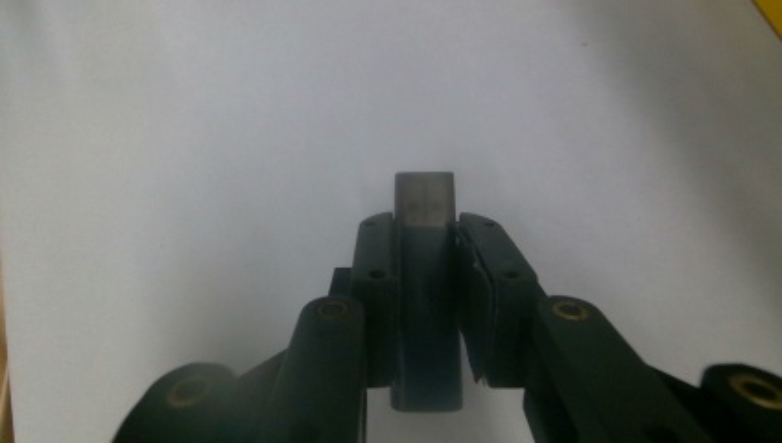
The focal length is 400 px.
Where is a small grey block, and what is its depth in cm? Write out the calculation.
Position in the image: (425, 277)
Edges: (426, 172), (426, 410)
Apparent size = 410 − 172 = 238 px
Physical size ≈ 5.4 cm
Distance = focal length × physical size ÷ apparent size = 400 × 5.4 ÷ 238 = 9.1 cm
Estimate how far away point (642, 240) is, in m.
0.138
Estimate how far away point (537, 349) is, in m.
0.065
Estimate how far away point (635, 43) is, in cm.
15.7
